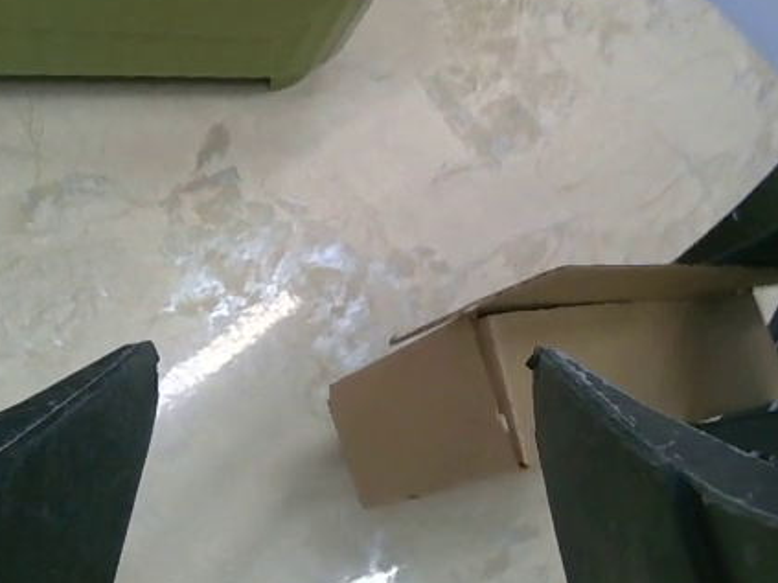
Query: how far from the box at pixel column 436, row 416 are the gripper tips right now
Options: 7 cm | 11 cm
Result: 11 cm
